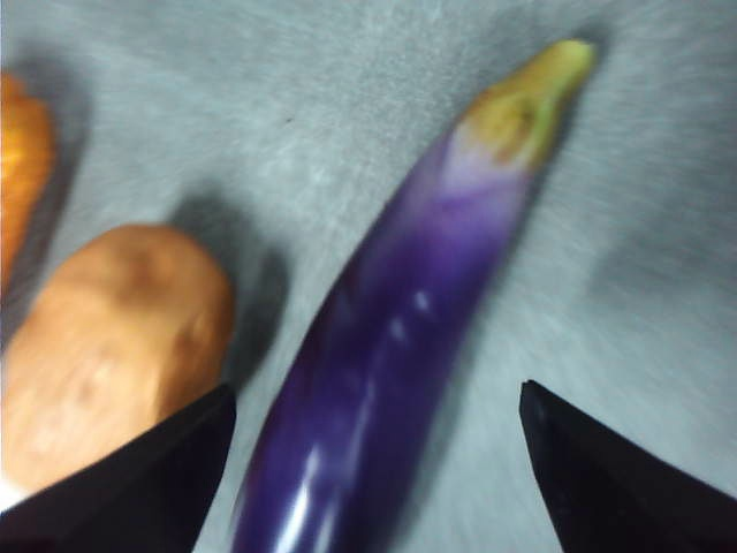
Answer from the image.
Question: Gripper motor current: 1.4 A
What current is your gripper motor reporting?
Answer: The gripper motor current is 1.4 A.

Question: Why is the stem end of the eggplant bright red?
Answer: It isn't red; the stem end is yellowish green.

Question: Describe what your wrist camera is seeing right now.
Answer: A long purple eggplant lies on a grey surface between two dark gripper fingers, with a brown potato to its left and part of an orange object at the left edge.

Question: How much distance separates the camera from the eggplant at (386, 334)? Use millimeters. Roughly is fine.
Answer: around 127mm

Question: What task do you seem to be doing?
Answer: Probably picking up a vegetable.

Question: Determine the distance from point (53, 301) to the eggplant at (386, 334). Use millimeters. Roughly is fine.
Answer: around 93mm

